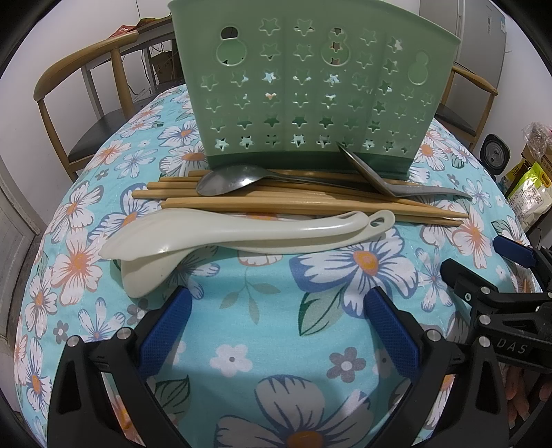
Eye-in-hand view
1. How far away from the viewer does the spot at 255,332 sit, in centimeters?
Roughly 9.0 cm.
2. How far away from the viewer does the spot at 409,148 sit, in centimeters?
Roughly 14.0 cm.
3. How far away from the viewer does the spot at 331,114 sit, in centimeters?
Roughly 12.1 cm.
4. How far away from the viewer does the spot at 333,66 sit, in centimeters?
Roughly 9.2 cm.
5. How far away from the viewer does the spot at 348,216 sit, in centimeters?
Roughly 12.1 cm.
